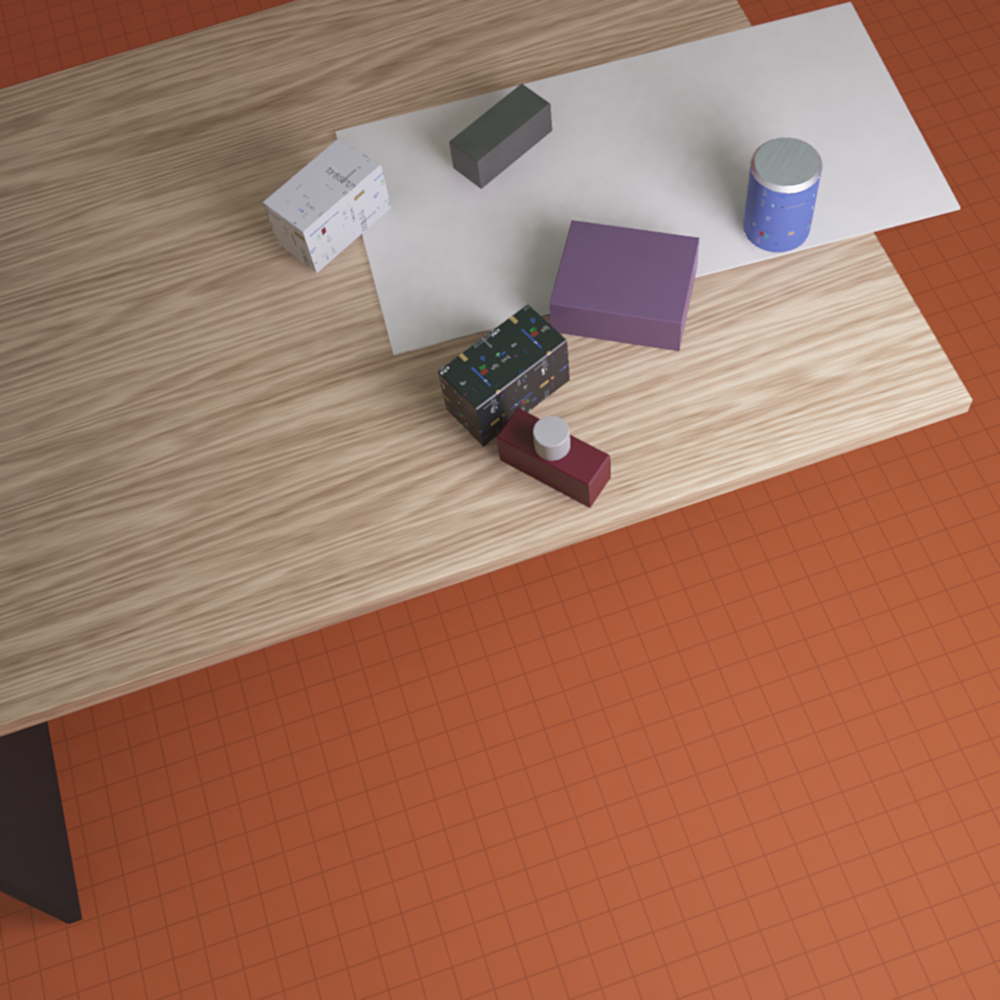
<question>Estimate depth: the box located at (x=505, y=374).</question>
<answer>Depth: 1.36 m.</answer>
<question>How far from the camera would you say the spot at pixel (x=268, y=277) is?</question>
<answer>Maybe 1.54 m.</answer>
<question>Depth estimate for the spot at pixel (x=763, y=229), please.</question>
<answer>It's 1.46 m away.</answer>
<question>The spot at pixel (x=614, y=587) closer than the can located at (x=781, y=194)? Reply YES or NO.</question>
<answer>NO</answer>
